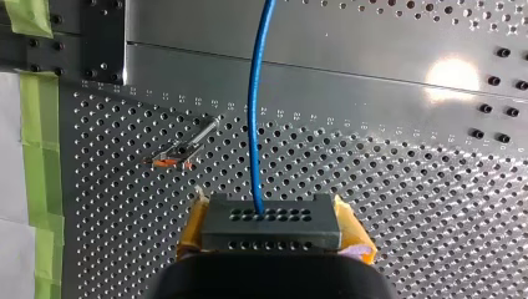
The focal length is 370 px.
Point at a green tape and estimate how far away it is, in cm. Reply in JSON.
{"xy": [28, 11], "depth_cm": 43.3}
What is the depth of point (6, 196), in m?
0.513
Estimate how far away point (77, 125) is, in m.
0.474
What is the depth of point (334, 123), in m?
0.443
